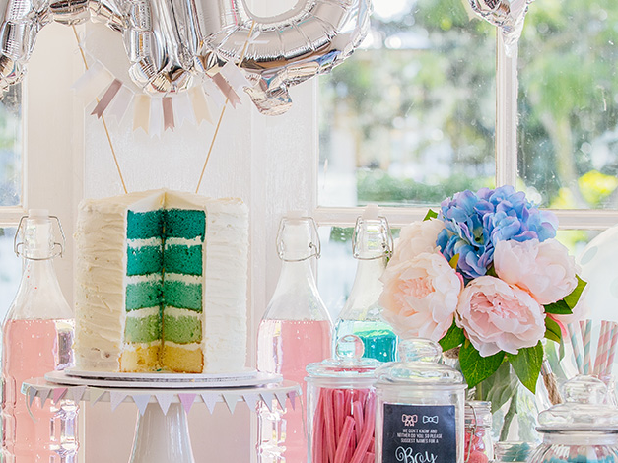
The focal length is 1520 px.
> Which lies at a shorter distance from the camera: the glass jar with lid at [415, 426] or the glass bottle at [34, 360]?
Of the glass bottle at [34, 360] and the glass jar with lid at [415, 426], the one nearer the lens is the glass jar with lid.
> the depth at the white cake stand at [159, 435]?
From the lens, the white cake stand at [159, 435] is about 1.69m away.
